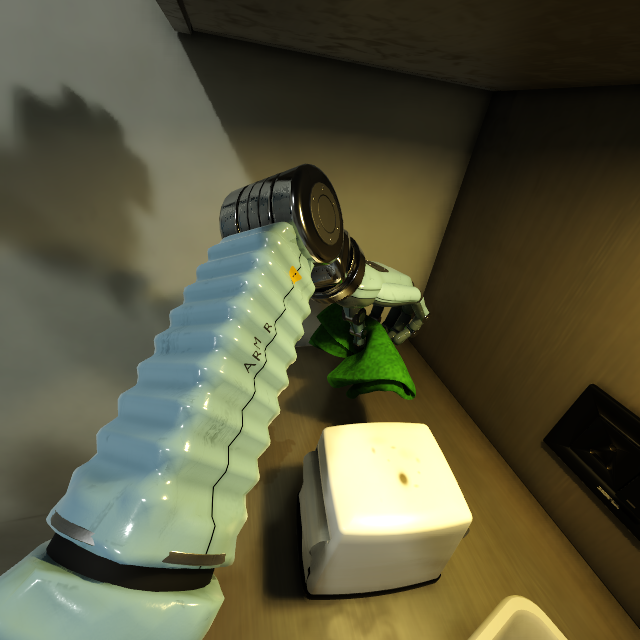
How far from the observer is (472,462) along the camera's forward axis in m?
0.474

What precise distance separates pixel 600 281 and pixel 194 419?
443 mm

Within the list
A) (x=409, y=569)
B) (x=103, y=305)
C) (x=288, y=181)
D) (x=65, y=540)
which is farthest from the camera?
(x=103, y=305)

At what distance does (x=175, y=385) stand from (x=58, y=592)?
0.221 ft

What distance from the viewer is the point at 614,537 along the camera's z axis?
0.347 metres

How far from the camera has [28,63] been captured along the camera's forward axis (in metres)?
0.334

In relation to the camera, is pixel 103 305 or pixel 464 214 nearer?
pixel 103 305

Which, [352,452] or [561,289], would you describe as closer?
[352,452]

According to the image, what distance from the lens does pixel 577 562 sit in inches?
14.75

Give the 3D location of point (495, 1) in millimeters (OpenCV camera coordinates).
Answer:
(100, -182, 174)

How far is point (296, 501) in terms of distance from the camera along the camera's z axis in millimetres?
395

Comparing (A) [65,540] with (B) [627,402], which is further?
(B) [627,402]

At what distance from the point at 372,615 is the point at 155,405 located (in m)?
0.349

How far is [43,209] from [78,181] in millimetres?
63

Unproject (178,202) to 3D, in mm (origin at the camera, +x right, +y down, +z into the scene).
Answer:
(-208, -172, 447)

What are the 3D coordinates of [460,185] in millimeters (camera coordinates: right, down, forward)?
(253, -242, 548)

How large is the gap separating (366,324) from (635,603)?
420 mm

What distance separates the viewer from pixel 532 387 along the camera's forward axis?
1.423 ft

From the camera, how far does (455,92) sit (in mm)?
460

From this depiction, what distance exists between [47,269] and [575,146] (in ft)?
2.391

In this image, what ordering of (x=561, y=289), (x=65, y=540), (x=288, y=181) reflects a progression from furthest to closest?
1. (x=561, y=289)
2. (x=288, y=181)
3. (x=65, y=540)

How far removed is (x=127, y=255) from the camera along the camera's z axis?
0.470 metres

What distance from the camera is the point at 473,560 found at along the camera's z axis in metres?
0.363
